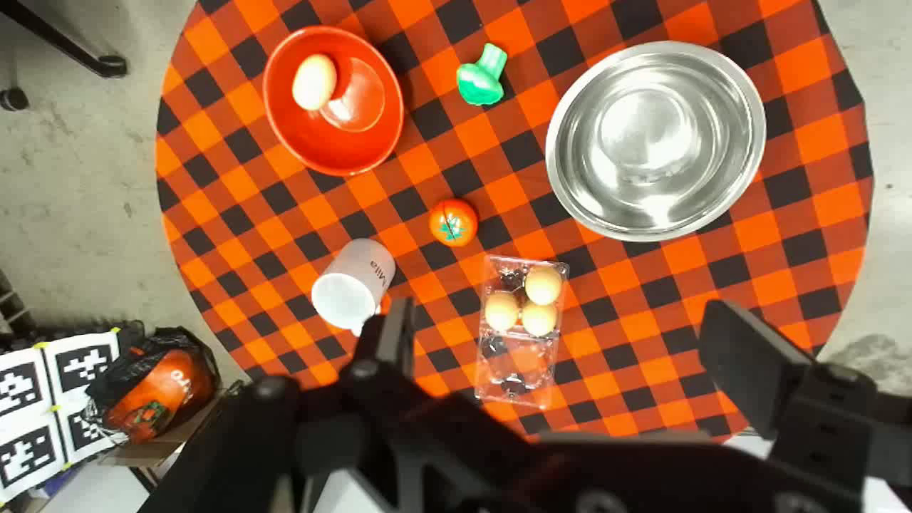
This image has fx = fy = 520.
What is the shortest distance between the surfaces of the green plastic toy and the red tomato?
Approx. 11.7 centimetres.
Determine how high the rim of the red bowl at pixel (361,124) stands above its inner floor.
Approx. 5.4 centimetres.
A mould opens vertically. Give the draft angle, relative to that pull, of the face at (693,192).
Approx. 28°.
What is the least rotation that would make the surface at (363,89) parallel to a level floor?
Approx. 1°.
